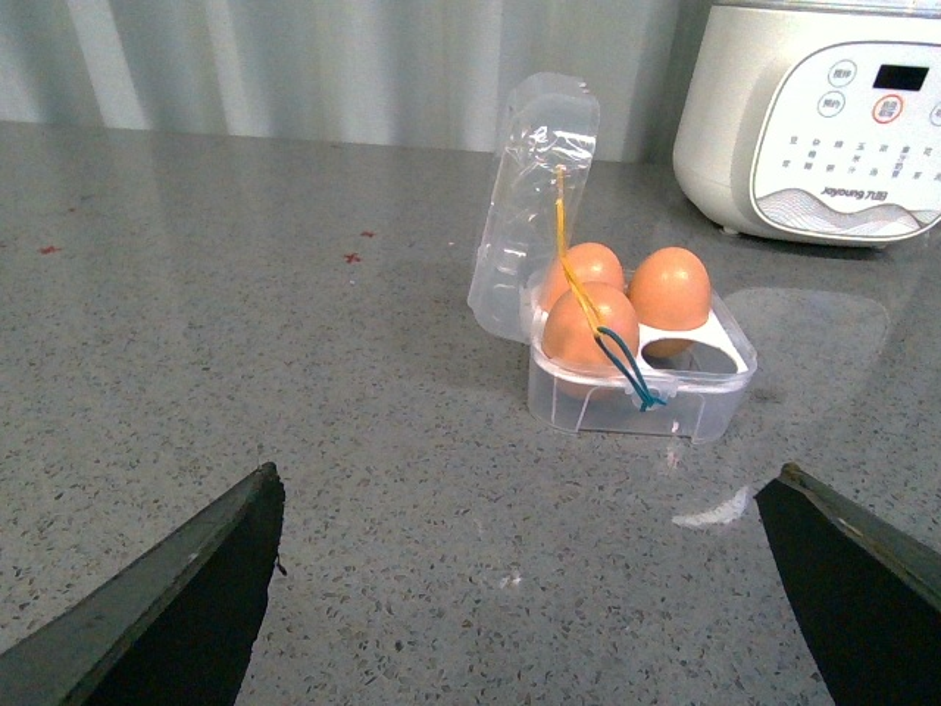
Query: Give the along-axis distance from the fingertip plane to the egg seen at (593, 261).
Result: 195 millimeters
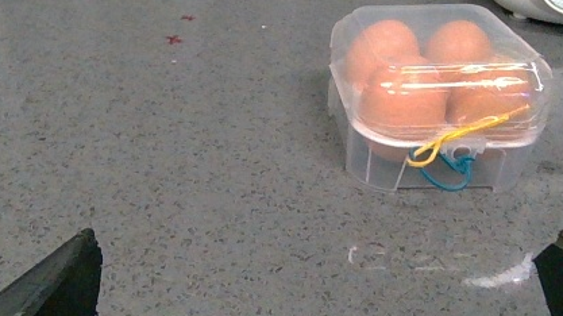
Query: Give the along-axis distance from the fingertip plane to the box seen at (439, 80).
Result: 155 millimeters
